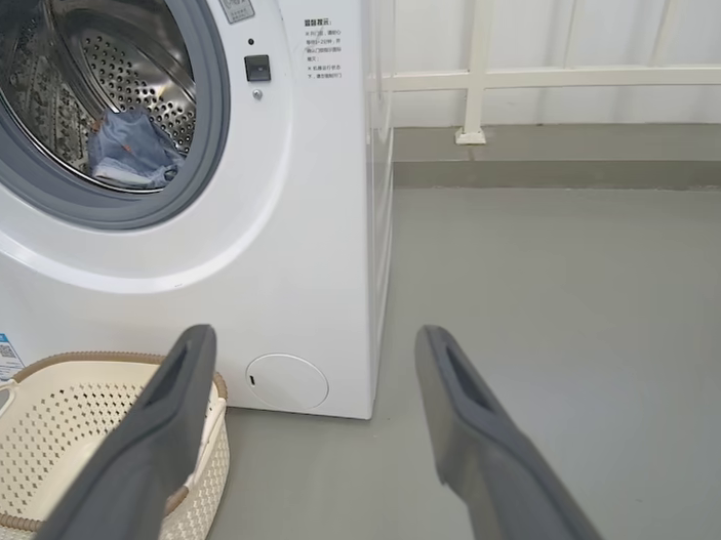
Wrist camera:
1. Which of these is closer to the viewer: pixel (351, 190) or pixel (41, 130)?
pixel (351, 190)
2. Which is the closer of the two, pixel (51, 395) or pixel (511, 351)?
pixel (51, 395)
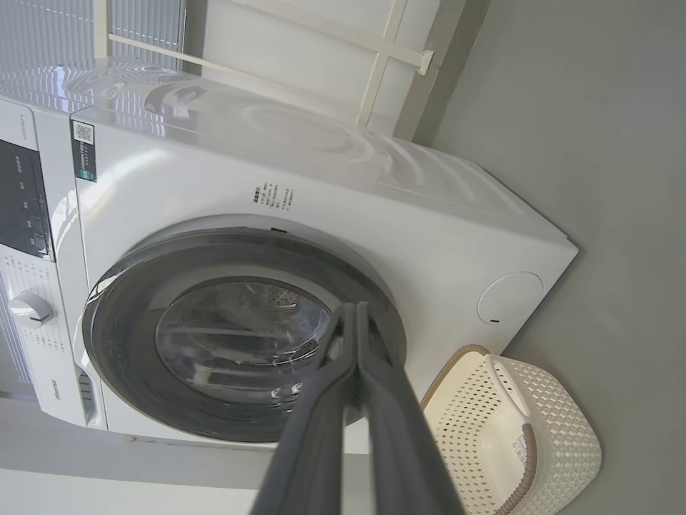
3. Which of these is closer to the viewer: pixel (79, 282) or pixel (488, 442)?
pixel (79, 282)
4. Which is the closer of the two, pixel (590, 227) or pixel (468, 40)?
pixel (590, 227)
